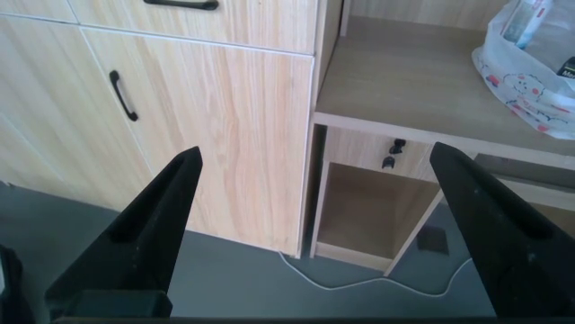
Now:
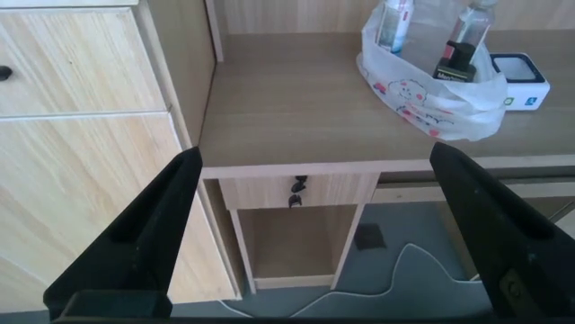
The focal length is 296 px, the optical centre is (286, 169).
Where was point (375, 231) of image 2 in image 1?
[441, 236]
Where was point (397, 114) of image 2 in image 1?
[506, 107]
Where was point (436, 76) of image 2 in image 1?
[560, 73]
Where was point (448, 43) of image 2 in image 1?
out of view
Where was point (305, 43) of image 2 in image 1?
[423, 33]
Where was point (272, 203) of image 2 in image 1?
[365, 163]
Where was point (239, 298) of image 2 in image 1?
[298, 256]
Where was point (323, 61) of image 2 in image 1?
[438, 51]
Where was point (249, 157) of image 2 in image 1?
[360, 113]
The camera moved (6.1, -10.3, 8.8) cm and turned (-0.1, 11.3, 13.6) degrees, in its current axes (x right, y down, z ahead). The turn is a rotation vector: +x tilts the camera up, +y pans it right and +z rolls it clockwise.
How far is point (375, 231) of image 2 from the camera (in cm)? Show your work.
Match in image 1: (441, 236)
Lens distortion: small
Corrected for the turn = (441, 236) rotated by (0.1, -11.3, -13.6) degrees = (383, 201)
Parallax in y = 201 − 231 = -30 px
Pixels from centre = 201 − 169 = 32 px
Depth = (focal length × move down − pixels from centre × move ahead) ÷ parallax = (296 × (-10.3) − 32 × 8.8) ÷ (-30) = (-3048.8 − 281.6) ÷ (-30) = -3330.4 ÷ (-30) = 111.0 cm
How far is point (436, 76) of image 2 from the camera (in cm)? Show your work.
Match in image 1: (560, 73)
Lens distortion: small
Corrected for the turn = (560, 73) rotated by (0.1, -11.3, -13.6) degrees = (443, 38)
Parallax in y = 38 − 76 = -38 px
Pixels from centre = 38 − 169 = -131 px
Depth = (focal length × move down − pixels from centre × move ahead) ÷ parallax = (296 × (-10.3) − (-131) × 8.8) ÷ (-38) = (-3048.8 − (-1152.8)) ÷ (-38) = -1896 ÷ (-38) = 49.9 cm
